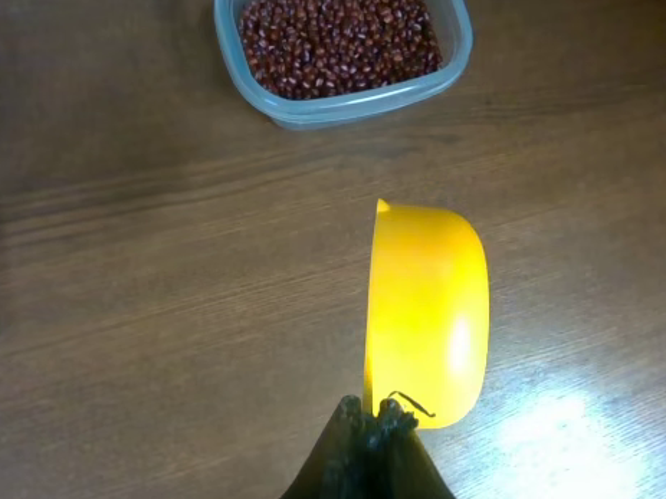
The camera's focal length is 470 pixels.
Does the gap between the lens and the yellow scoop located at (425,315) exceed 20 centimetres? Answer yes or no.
No.

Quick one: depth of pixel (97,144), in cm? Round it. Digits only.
34

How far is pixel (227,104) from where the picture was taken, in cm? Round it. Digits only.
36

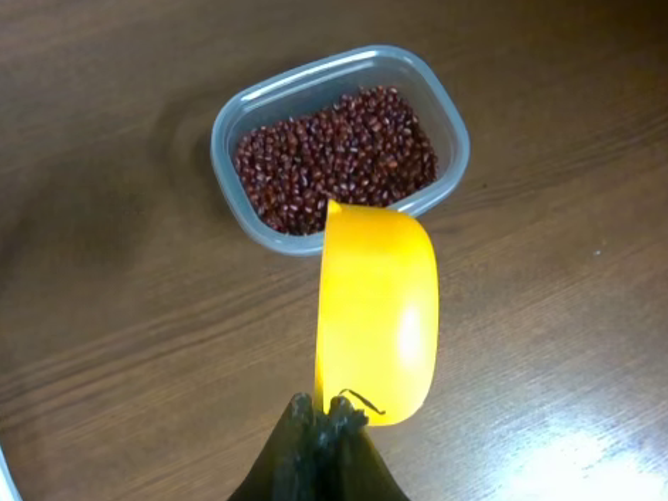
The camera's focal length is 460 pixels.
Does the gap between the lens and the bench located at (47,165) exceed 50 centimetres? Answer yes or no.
No.

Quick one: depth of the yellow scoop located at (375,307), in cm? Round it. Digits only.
10

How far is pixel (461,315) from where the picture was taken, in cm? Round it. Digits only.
35

